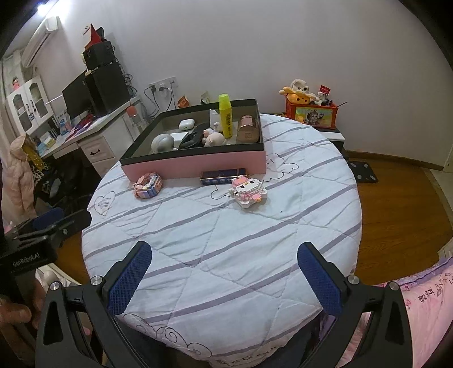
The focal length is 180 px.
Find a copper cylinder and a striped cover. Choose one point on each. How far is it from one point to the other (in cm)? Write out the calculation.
Copper cylinder: pixel (247, 129), depth ≈ 32.9 cm
Striped cover: pixel (224, 291), depth ≈ 17.1 cm
Difference in the image plane ≈ 24.0 cm
Depth difference = 32.9 − 17.1 = 15.8 cm
Distance = √(difference in the image plane² + depth difference²) = √(24.0² + 15.8²) = 28.7 cm
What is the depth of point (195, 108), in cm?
44.3
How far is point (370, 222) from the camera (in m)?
0.86
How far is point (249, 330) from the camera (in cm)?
13.8
